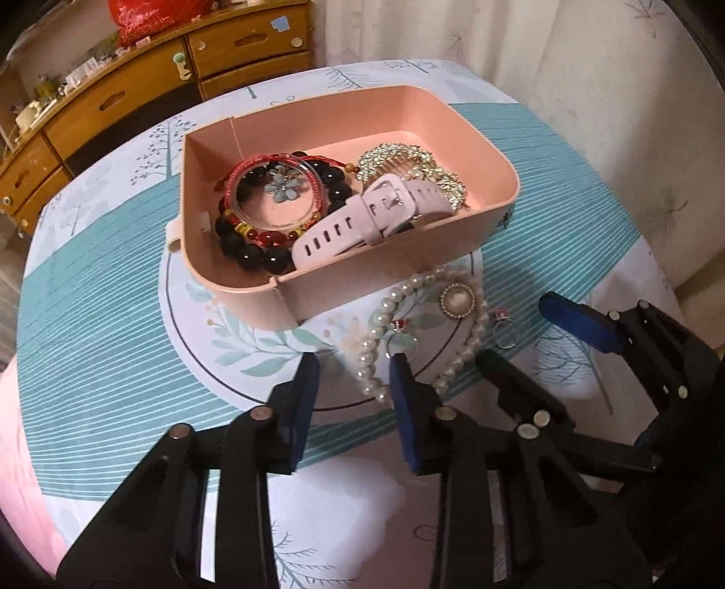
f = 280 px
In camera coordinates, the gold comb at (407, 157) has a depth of 17.6 cm.
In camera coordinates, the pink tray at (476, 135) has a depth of 14.6 cm.
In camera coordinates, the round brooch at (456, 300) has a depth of 14.3 cm.
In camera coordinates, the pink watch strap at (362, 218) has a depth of 9.5 cm.
